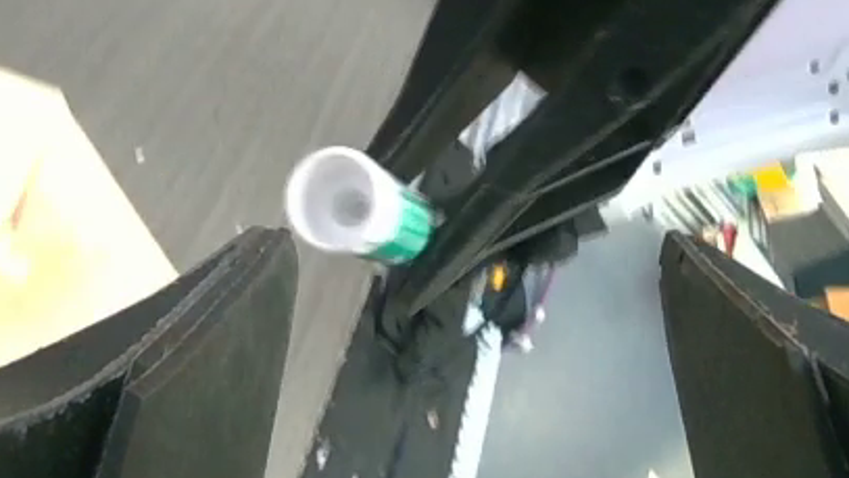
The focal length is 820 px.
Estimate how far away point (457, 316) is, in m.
0.596
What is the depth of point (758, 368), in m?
0.097
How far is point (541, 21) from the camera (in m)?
0.218
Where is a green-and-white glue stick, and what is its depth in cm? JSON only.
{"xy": [349, 205], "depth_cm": 15.5}
